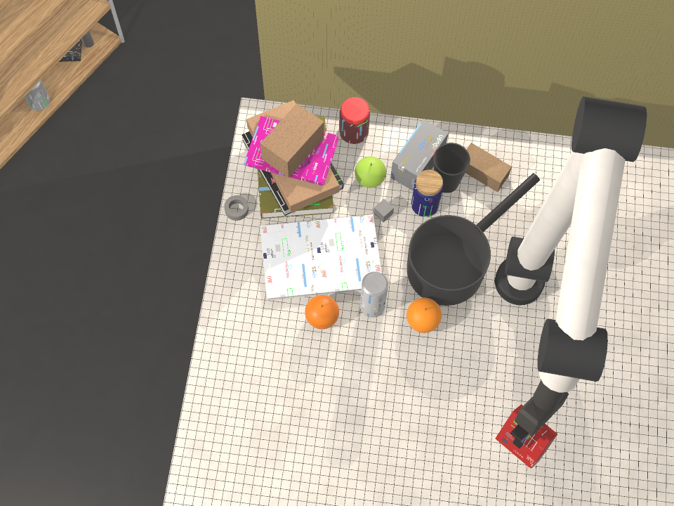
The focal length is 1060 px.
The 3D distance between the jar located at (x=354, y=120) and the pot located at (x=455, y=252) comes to 0.36m.
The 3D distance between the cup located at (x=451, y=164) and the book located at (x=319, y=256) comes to 0.36m.
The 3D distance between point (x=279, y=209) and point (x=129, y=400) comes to 0.87m.
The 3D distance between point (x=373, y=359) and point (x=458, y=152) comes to 0.49m.
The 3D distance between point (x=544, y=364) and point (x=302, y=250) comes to 0.85m.
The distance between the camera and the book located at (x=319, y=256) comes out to 2.27m.
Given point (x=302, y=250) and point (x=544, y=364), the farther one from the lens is point (x=302, y=250).
